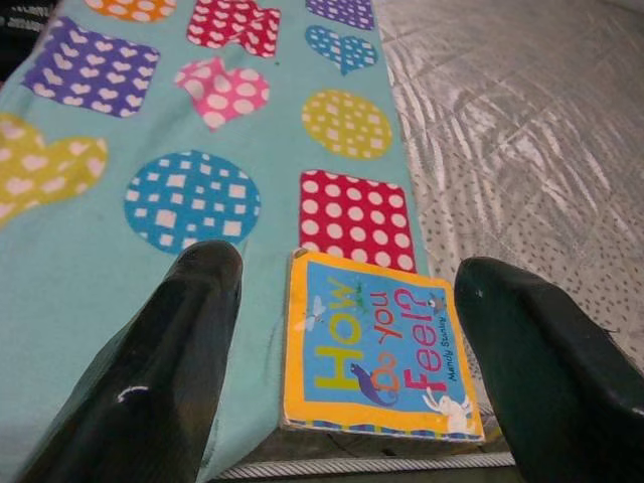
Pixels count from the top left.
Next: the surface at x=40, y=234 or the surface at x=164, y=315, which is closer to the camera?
The surface at x=164, y=315.
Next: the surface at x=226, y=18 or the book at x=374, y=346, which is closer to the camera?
The book at x=374, y=346.
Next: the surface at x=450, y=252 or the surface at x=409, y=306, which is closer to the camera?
The surface at x=409, y=306.
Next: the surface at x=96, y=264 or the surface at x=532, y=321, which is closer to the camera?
The surface at x=532, y=321.
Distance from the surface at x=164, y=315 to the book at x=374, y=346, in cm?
32.9 centimeters.
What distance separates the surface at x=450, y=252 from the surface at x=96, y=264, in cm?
37.7 centimeters.
